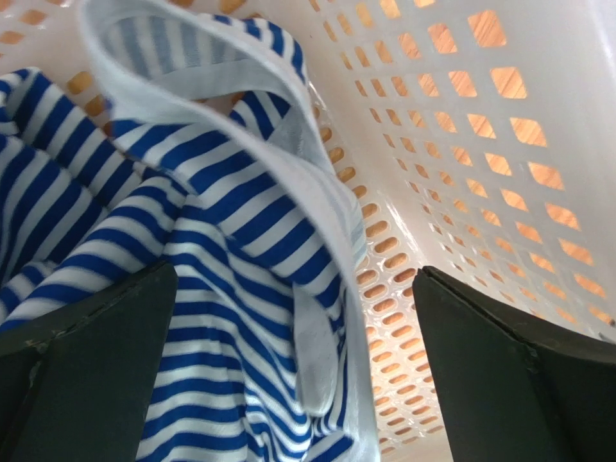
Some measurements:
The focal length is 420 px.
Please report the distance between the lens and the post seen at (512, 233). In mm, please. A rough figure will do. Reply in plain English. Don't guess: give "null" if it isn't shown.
null

Could you check which is nearer to the camera, point (547, 162) or point (389, 289)? Reply in plain English.
Looks like point (547, 162).

i need the depth for the basket seen at (505, 145)
In mm, please. A rough figure will do. Reply in plain English. Don't guess: give "null" if it isn't shown.
Roughly 93 mm from the viewpoint.

